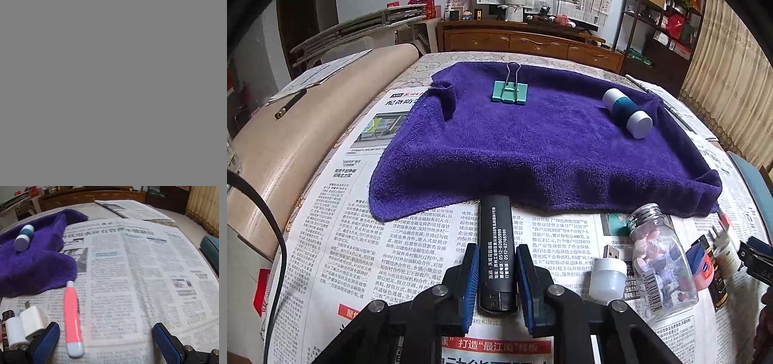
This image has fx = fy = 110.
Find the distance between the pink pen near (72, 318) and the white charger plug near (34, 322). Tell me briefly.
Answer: 1.6 in or so.
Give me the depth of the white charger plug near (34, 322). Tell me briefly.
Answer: About 3.3 in from the camera.
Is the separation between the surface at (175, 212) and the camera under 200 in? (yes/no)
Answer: Yes.
